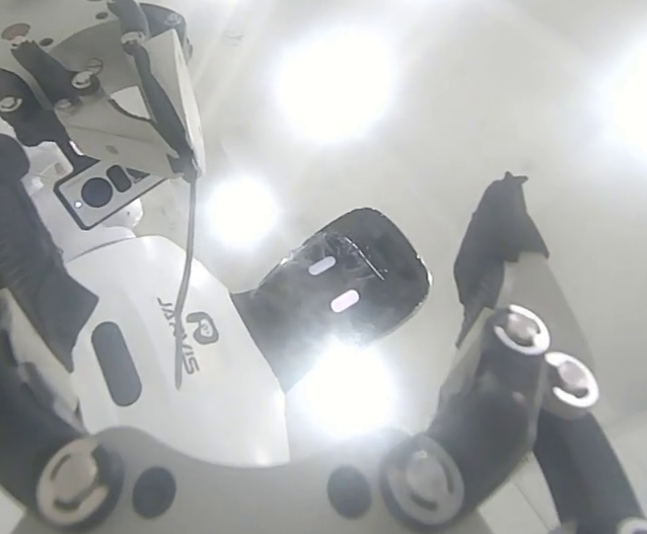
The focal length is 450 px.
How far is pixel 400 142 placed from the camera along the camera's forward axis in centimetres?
557.9

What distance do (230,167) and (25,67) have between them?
666.5cm

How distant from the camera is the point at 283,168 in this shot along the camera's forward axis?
6.213 m

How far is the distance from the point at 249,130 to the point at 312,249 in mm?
5999

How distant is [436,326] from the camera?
19.129ft

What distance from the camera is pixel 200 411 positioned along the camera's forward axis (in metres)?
0.392

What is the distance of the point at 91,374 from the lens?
0.370 meters

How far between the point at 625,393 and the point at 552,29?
3.974m

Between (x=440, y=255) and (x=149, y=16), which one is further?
(x=440, y=255)

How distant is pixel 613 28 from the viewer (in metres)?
4.232

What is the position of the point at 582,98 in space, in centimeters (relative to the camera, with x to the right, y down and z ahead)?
(253.1, -173.8, 462.1)

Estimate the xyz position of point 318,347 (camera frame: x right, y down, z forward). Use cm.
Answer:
(-1.2, 8.7, 58.5)

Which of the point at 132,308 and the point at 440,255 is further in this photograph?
the point at 440,255

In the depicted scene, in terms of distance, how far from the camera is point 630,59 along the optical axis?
169.34 inches

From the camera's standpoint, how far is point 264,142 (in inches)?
242.55

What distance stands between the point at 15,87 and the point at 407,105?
5654 mm
